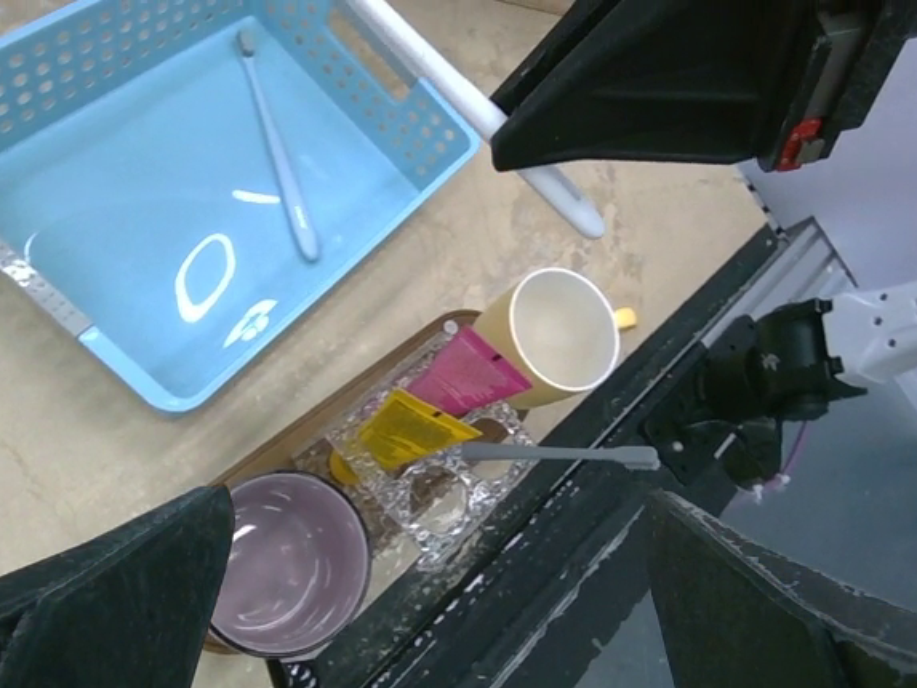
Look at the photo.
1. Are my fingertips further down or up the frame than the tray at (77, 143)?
down
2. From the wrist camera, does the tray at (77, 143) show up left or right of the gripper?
left
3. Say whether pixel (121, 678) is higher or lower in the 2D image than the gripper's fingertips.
lower
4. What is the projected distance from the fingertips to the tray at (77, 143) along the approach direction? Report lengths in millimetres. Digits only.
335
